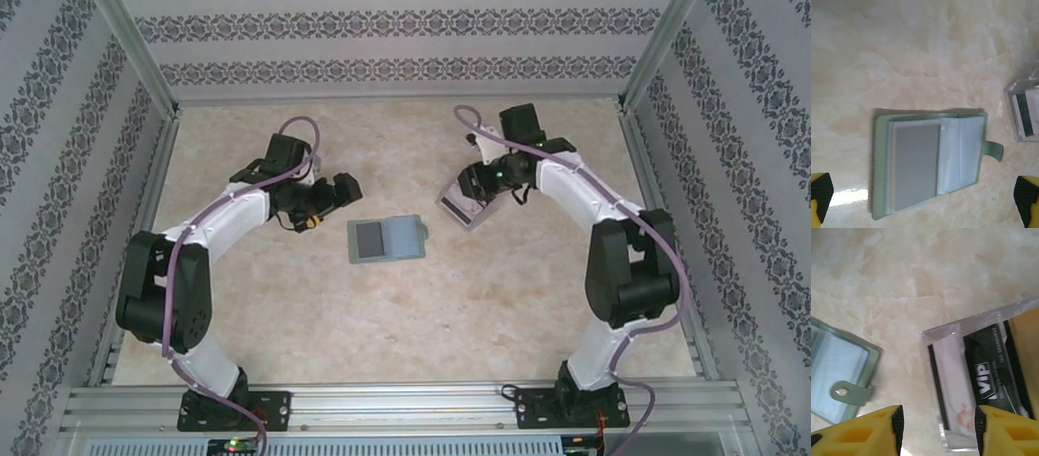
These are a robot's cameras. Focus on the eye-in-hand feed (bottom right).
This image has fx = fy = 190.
The gap between the jaw tips and the card holder @ (x=871, y=357) is about 5.9 inches.
